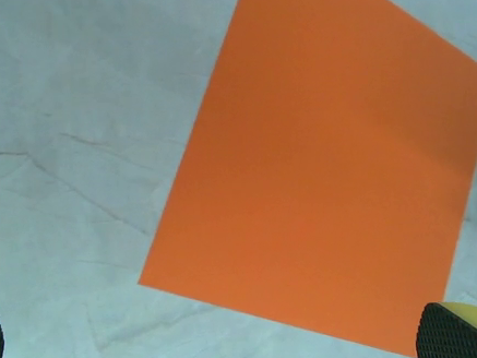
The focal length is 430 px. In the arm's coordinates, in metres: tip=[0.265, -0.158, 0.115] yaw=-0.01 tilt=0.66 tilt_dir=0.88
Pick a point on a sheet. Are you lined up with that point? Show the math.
Sheet: pixel (331, 142)
Going straight down, the gripper lands at: (105, 257)
Gap right in the image ≈ 0.119 m
Gap up in the image ≈ 0.052 m
Image right, in the arm's axes = (cos(yaw), sin(yaw)) = (cos(-0.01), sin(-0.01)) = (1.000, -0.010)
Image up, in the arm's axes = (-sin(yaw), cos(yaw)) = (0.010, 1.000)
Move = gap right · image right + gap up · image up = 0.119 · (1.000, -0.010) + 0.052 · (0.010, 1.000) = (0.120, 0.051) m
Target = tip + move = (0.265, -0.158) + (0.120, 0.051) = (0.385, -0.107) m
Distance to move = √(0.120² + 0.051²) = 0.130 m
Lined up (within 0.02 m)? 0.130 ≥ 0.02, so no
